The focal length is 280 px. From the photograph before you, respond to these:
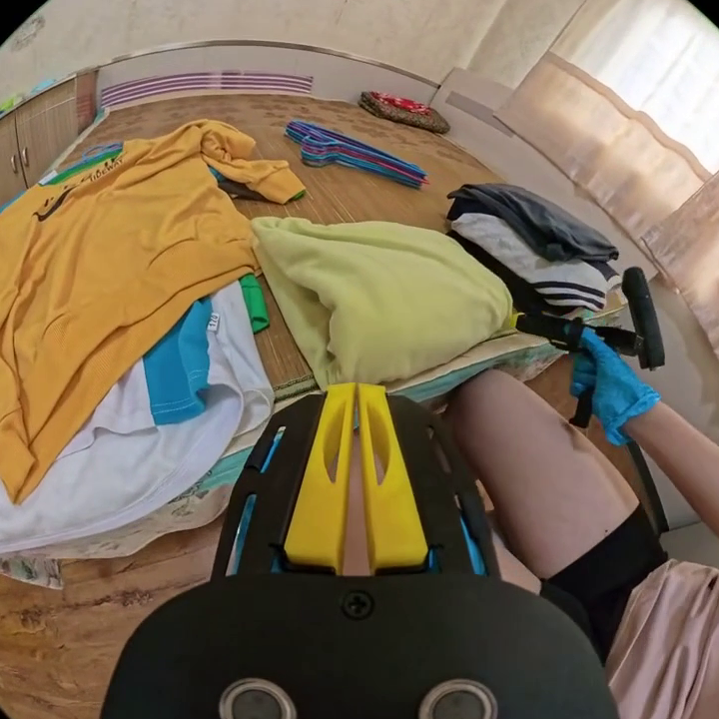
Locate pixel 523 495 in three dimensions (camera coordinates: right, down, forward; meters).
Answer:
(0.204, 0.165, 0.284)

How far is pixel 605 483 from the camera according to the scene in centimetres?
24.4

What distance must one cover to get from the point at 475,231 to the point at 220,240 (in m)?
0.461

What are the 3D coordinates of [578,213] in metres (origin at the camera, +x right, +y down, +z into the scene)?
(1.169, -0.832, 1.134)

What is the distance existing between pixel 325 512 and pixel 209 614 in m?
0.039

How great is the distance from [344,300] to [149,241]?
247 mm

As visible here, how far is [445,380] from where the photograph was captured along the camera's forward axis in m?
0.339

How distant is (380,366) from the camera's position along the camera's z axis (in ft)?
0.881

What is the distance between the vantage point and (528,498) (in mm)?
277

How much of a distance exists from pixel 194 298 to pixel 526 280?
0.513m

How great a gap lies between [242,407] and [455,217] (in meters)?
0.600

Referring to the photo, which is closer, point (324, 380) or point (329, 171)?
point (324, 380)

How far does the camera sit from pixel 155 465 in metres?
0.186

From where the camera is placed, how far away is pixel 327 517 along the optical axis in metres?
0.067

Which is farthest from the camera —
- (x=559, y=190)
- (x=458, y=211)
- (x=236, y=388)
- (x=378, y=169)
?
(x=559, y=190)

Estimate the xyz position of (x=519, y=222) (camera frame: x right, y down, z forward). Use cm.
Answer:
(29.9, -26.8, 45.0)

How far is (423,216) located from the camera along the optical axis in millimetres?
615

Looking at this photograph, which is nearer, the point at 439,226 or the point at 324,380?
the point at 324,380

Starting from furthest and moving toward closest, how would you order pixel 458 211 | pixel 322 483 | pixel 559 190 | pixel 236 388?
pixel 559 190
pixel 458 211
pixel 236 388
pixel 322 483

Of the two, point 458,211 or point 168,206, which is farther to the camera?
point 458,211

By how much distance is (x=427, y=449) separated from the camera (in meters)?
0.086

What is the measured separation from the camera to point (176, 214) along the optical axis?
0.284m

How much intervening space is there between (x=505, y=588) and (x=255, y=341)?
29.9cm
